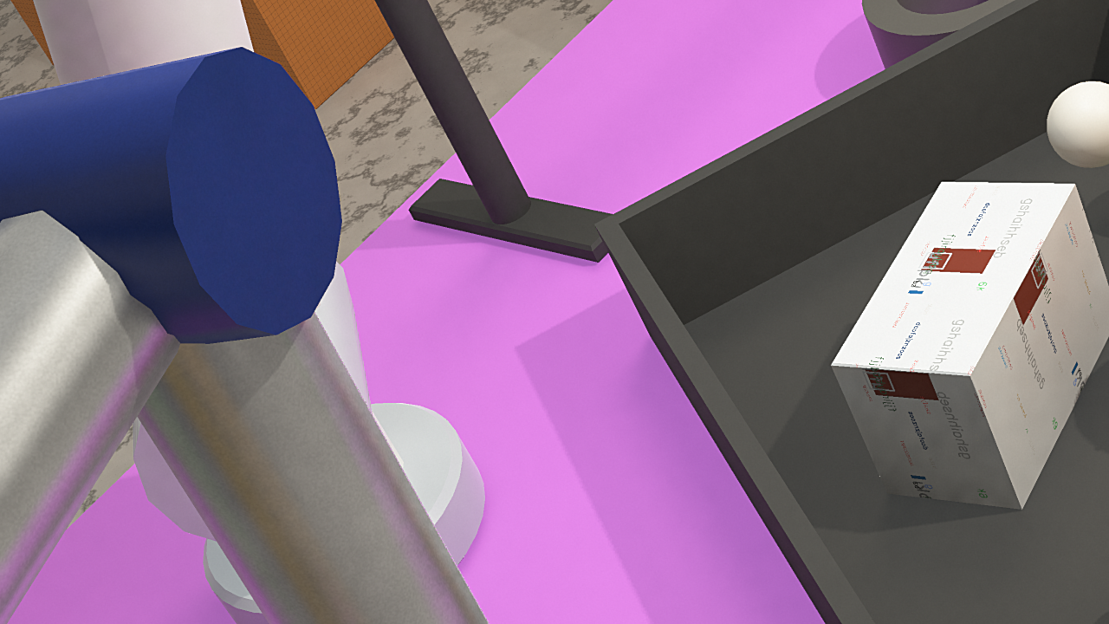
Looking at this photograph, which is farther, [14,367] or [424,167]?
[424,167]

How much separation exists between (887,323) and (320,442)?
1.439 ft

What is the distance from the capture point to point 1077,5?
1037 millimetres

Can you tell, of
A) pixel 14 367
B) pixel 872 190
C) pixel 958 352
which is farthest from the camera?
pixel 872 190

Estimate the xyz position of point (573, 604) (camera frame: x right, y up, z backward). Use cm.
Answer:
(0.9, -13.2, -94.5)

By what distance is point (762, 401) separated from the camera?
996mm

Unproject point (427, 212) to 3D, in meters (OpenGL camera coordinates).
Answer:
(-0.075, 0.059, -1.242)

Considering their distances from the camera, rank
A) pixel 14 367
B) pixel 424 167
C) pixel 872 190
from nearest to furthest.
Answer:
pixel 14 367, pixel 872 190, pixel 424 167

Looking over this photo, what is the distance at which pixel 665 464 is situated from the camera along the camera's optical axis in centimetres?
99.4

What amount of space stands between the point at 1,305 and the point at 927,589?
520 millimetres

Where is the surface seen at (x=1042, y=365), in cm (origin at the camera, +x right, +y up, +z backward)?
(20.5, -2.2, -88.2)

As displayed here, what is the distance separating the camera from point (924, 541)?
883 millimetres

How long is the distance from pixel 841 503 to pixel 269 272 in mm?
513

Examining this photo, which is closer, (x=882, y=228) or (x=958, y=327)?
(x=958, y=327)

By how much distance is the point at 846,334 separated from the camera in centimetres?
100.9

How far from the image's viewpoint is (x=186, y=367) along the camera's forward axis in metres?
0.462

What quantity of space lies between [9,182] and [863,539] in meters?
0.531

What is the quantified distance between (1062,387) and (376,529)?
1.565ft

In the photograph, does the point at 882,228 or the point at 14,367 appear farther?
the point at 882,228

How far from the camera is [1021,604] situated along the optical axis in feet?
2.739

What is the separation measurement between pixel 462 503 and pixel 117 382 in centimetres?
56.7

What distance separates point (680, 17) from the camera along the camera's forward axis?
4.336 ft

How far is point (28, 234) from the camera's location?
0.438 m
